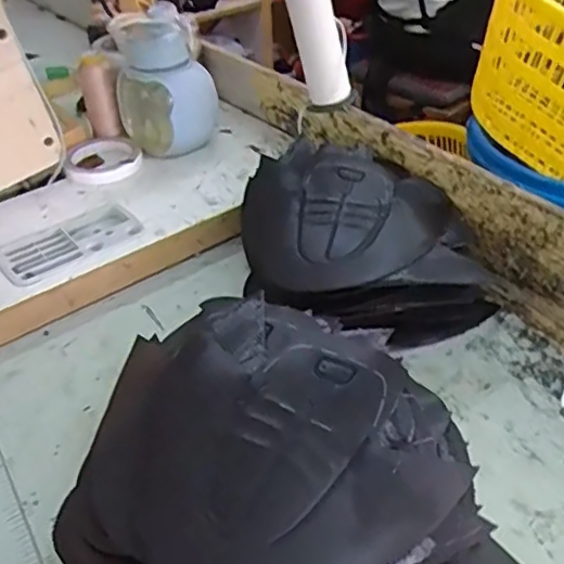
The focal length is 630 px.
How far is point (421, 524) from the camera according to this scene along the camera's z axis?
0.362 meters

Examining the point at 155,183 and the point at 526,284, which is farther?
the point at 155,183

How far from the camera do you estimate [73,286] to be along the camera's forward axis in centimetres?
61.5

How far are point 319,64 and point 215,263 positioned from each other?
23.7 cm

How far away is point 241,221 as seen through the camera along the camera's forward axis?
69.0cm

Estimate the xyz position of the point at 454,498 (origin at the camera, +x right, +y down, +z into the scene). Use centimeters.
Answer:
(10.3, 12.9, 37.5)

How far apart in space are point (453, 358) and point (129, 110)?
495 millimetres

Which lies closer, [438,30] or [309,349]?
[309,349]

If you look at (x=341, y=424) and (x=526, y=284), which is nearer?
(x=341, y=424)

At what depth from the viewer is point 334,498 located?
35.9cm

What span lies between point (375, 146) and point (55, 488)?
17.60 inches

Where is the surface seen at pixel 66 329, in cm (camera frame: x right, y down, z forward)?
(-21.0, 4.6, 60.8)

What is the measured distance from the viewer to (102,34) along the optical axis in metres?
0.752

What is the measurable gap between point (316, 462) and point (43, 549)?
0.211 meters

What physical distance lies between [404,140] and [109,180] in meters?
0.334

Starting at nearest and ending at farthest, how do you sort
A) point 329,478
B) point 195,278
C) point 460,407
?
point 329,478 → point 460,407 → point 195,278

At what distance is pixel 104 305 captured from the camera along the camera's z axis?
632 mm

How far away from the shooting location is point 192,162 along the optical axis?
29.73 inches

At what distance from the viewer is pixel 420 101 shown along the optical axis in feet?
4.724

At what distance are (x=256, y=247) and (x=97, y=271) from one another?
6.36 inches

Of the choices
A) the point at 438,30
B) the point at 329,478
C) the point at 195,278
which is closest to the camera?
the point at 329,478

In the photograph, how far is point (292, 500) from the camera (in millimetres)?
355

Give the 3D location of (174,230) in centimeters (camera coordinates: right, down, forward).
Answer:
(-11.5, -5.5, 66.7)
